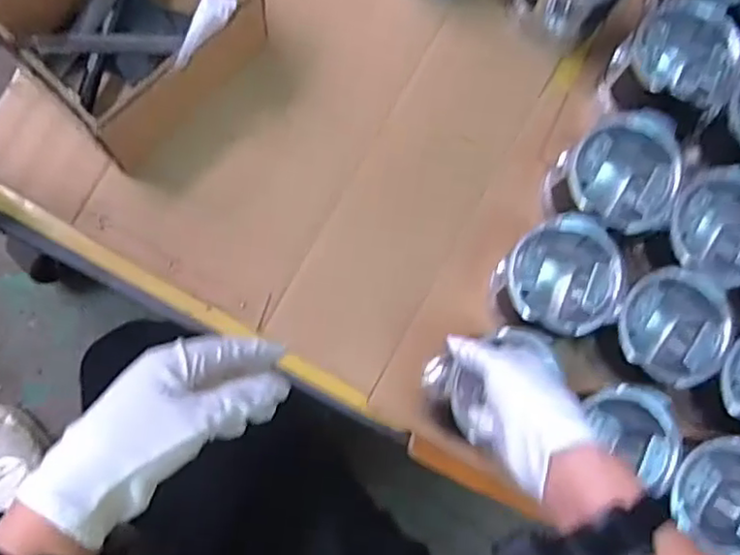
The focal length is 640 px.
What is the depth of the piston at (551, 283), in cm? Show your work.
Edge pixels: (494, 276), (625, 276)
Physical size ≈ 12.1 cm
Apparent size = 625 − 494 = 131 px
Depth = focal length × physical size / apparent size = 640 × 12.1 / 131 = 59.1 cm
